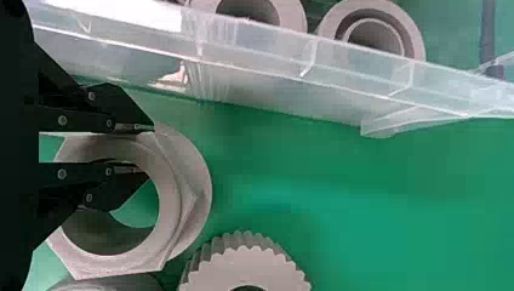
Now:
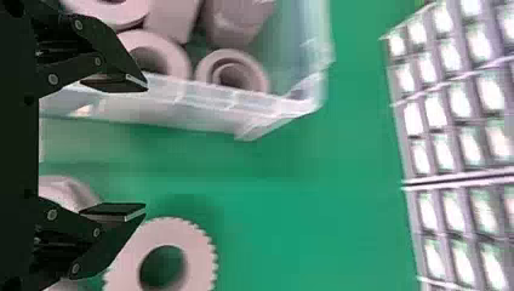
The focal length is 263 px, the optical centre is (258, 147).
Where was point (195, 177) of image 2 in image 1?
[296, 183]
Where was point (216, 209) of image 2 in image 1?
[319, 231]
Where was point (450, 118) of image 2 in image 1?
out of view
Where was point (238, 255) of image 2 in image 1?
out of view
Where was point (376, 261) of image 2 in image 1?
out of view
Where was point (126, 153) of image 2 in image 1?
[211, 141]
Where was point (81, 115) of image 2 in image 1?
[163, 87]
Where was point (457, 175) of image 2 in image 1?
out of view
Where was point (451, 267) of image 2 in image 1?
out of view
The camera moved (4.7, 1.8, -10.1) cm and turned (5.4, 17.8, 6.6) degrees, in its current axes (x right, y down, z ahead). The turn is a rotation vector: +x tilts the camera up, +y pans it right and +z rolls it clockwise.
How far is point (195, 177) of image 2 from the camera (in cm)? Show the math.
Match in image 1: (296, 183)
Lens distortion: small
With the camera's turn undone = (296, 183) rotated by (-5.4, -17.8, -6.6) degrees = (219, 209)
Disparity in y = 209 - 177 = 32 px
Pixels from centre = 209 - 147 = 62 px
Depth = (focal length * move down - pixels from centre * move ahead) / disparity = (263 * 1.8 - 62 * (-10.1)) / 32 = (473.4 - (-626.2)) / 32 = 1099.6 / 32 = 34.4 cm
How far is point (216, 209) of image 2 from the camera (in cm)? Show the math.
Match in image 1: (319, 231)
Lens distortion: small
With the camera's turn undone = (319, 231) rotated by (-5.4, -17.8, -6.6) degrees = (248, 253)
Disparity in y = 253 - 209 = 44 px
Pixels from centre = 253 - 147 = 106 px
Depth = (focal length * move down - pixels from centre * move ahead) / disparity = (263 * 1.8 - 106 * (-10.1)) / 44 = (473.4 - (-1070.6)) / 44 = 1544 / 44 = 35.1 cm
